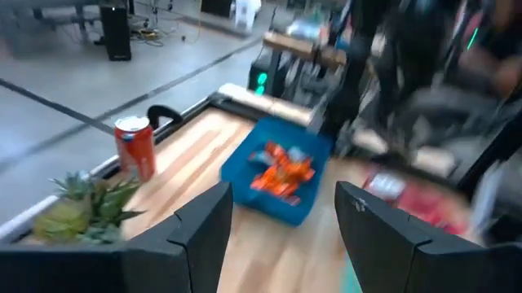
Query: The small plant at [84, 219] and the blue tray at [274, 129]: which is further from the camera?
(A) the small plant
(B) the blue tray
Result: B
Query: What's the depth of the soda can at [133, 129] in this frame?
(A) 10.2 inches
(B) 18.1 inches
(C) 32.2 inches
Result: B
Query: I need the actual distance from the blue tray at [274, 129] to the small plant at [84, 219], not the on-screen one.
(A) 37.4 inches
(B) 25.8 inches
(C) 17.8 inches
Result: C
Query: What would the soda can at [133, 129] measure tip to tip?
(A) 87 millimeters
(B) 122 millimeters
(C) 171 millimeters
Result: B
